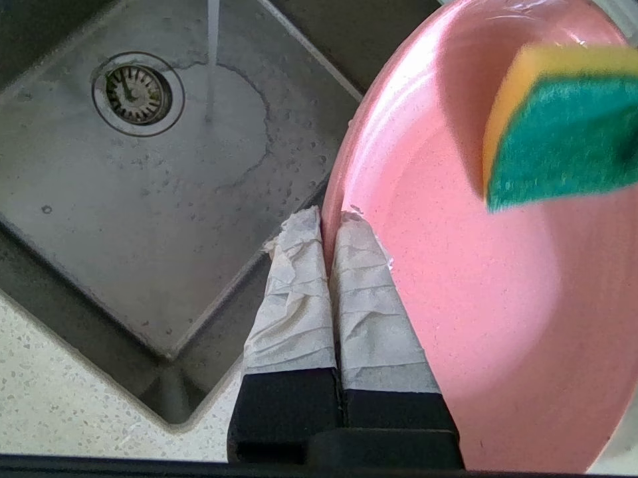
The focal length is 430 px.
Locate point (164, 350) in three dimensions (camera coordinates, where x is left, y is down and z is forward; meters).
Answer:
(0.194, 0.141, 0.530)

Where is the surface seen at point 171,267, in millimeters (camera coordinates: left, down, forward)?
(191, 36, 548)

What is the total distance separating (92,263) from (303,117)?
0.351 metres

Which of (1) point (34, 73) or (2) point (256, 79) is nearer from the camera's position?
(1) point (34, 73)

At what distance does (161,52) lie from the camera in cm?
58.7

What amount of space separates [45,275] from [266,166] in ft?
1.017

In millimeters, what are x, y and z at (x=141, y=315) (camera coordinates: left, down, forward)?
(223, 95, 527)

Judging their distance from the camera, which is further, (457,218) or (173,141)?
(173,141)

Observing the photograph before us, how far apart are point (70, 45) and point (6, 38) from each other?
9.8cm

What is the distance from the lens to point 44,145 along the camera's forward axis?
0.517 meters

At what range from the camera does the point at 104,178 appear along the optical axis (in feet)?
1.761

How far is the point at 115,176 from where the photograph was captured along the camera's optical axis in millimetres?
542

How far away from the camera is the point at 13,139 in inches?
19.88

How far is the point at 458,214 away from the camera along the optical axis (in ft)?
0.619

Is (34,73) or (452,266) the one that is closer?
(452,266)

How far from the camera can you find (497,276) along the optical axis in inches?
7.92

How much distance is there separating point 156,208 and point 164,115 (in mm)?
130

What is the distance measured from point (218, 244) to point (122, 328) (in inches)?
6.25

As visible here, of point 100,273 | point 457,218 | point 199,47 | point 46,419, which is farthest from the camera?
point 199,47

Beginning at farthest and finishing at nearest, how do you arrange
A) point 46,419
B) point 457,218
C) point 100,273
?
1. point 100,273
2. point 46,419
3. point 457,218

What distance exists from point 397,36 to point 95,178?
1.366 ft

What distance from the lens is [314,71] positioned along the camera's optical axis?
0.649 metres

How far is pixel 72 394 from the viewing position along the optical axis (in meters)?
0.300
